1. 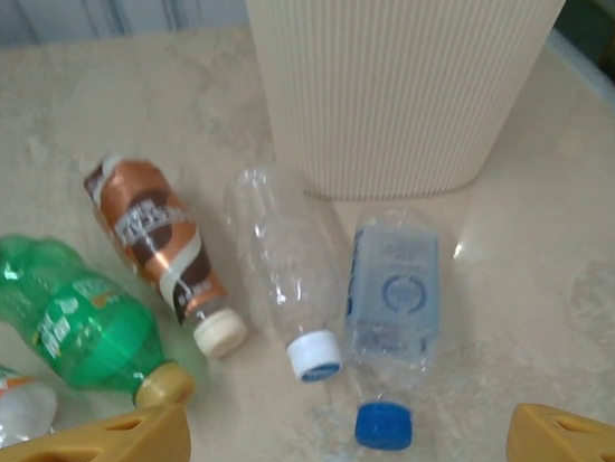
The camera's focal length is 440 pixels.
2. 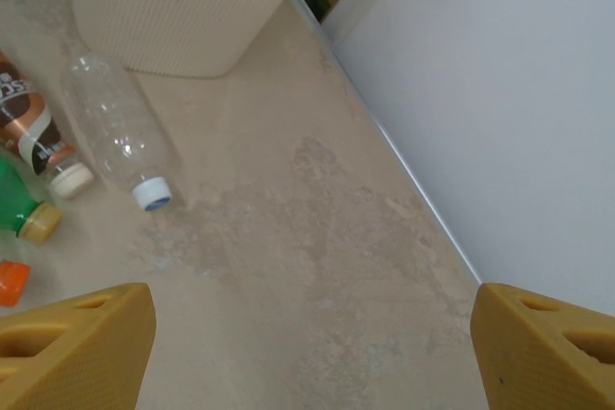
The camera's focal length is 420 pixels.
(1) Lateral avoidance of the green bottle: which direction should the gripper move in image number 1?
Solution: right
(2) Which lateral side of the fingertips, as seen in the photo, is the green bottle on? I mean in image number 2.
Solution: left
